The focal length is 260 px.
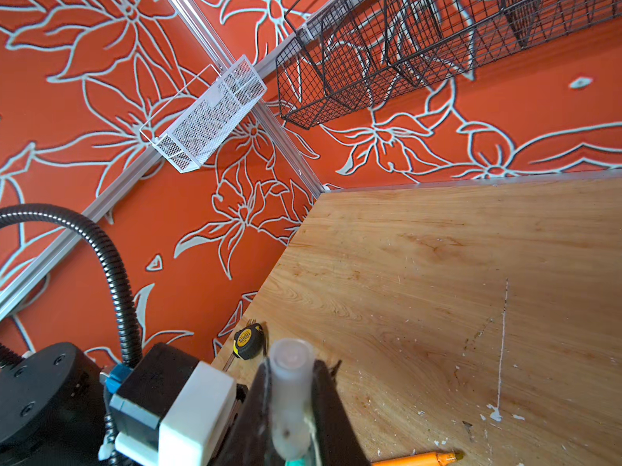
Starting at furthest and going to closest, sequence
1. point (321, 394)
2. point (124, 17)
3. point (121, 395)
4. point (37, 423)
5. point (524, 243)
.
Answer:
point (124, 17), point (524, 243), point (37, 423), point (121, 395), point (321, 394)

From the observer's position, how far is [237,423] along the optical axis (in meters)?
0.066

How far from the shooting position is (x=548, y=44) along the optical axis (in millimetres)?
366

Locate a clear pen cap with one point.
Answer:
(290, 383)

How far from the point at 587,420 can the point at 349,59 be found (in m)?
0.575

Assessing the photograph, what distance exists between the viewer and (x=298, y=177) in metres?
0.880

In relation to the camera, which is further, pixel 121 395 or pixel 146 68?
pixel 146 68

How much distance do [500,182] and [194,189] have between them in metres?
0.682

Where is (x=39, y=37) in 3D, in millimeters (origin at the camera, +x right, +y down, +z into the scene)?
(-517, -348, 449)

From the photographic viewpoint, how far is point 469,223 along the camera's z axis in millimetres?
499

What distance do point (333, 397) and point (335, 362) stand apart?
17.35 inches

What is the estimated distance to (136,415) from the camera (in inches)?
4.14

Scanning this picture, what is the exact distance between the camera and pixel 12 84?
1.414 ft

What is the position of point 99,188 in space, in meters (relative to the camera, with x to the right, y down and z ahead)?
(-0.456, -0.089, 0.528)

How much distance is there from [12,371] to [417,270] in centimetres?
51.8

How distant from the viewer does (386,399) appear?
39.9 centimetres

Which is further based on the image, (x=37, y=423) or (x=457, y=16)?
(x=457, y=16)

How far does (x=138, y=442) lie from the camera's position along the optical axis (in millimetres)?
117
